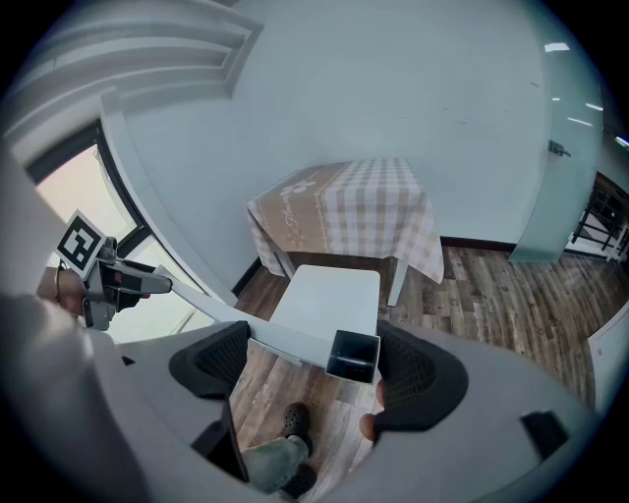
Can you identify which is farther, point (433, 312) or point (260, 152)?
point (260, 152)

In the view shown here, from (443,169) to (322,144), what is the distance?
85.5 centimetres

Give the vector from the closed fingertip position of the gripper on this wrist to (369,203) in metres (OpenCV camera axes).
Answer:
(0.195, -0.210, 0.366)

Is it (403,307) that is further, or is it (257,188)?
(257,188)

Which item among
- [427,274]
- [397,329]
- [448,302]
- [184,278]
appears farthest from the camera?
[184,278]

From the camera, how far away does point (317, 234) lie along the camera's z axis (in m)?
0.65

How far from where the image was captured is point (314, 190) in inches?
22.72

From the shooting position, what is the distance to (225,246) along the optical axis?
1.09 meters

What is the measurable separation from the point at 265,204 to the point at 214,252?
66.5 centimetres

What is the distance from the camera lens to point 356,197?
47.8cm

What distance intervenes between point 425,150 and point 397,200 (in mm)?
712

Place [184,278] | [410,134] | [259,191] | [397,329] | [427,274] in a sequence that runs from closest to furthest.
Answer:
[397,329] < [427,274] < [410,134] < [184,278] < [259,191]

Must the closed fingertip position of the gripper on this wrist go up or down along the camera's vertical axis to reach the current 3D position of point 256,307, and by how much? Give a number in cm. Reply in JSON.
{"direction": "down", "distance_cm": 40.8}

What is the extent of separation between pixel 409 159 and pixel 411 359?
114.0 cm

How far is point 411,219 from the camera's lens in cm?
45.5

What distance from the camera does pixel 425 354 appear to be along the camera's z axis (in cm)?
5.1

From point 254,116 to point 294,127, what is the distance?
15.84 inches

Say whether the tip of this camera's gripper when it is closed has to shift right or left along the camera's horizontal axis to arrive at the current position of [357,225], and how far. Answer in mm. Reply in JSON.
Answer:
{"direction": "right", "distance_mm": 173}

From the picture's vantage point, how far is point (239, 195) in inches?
45.46

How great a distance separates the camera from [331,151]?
95.6cm

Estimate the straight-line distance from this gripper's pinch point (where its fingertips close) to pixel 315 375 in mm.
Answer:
842

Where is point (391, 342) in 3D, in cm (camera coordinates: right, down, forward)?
(4.8, 5.6, 7.6)

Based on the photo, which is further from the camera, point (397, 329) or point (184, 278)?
point (184, 278)

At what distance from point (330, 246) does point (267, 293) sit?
31.21 inches

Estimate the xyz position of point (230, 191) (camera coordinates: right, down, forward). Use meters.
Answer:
(-0.673, -0.481, 1.071)

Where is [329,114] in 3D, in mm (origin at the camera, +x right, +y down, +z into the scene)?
(109, -910, 788)

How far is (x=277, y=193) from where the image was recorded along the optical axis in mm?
679
